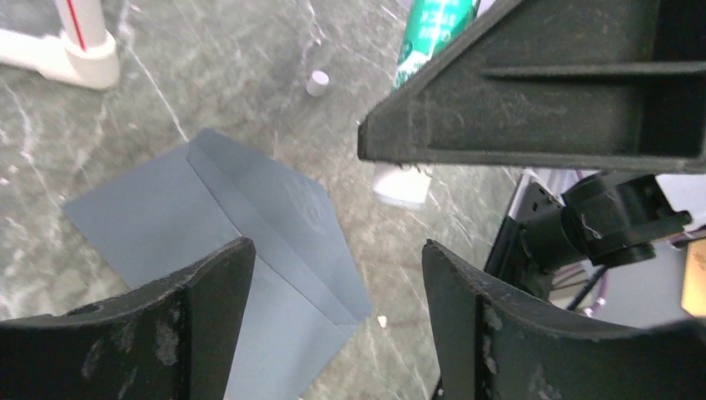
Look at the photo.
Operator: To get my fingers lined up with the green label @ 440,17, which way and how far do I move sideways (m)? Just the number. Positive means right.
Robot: +0.030
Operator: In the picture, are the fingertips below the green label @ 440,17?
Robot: Yes.
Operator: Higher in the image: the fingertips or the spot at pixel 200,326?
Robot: The fingertips.
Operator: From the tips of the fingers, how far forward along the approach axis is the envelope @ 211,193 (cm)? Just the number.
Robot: 11.8
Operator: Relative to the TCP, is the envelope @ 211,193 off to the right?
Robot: No.
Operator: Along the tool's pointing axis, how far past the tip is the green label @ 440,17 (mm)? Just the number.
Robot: 19
